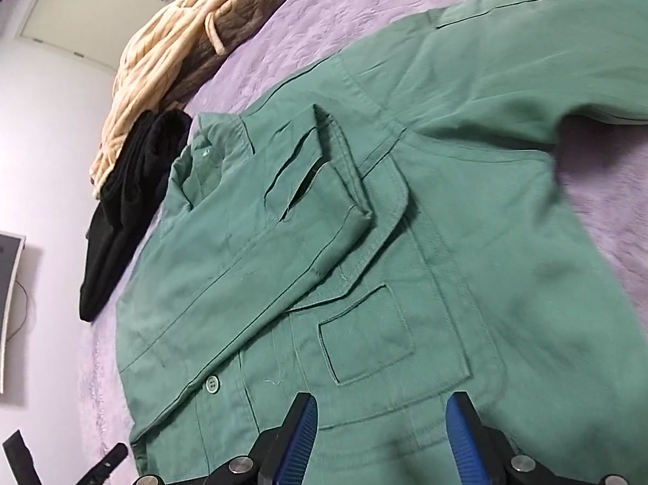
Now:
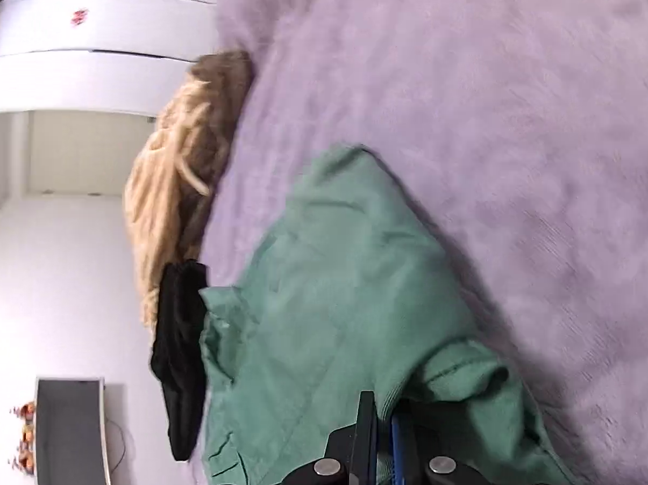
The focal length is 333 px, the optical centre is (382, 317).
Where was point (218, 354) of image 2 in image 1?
[184, 179]
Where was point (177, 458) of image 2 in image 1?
[82, 316]
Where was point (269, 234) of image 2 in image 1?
[298, 73]
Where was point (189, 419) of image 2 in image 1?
[112, 266]
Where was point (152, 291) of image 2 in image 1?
[118, 138]
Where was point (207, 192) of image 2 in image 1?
[222, 52]
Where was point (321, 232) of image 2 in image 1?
[365, 68]
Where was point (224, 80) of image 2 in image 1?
out of view
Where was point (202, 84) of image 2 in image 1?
out of view
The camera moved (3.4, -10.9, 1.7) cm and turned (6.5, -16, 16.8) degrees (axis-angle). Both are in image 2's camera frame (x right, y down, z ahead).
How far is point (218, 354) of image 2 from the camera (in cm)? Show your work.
In image 1: (184, 179)
Lens distortion: too large to triangulate
Depth by eye ≈ 37.0 cm
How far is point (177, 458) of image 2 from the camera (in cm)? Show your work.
In image 1: (82, 316)
Lens distortion: too large to triangulate
Depth by eye ≈ 61.1 cm
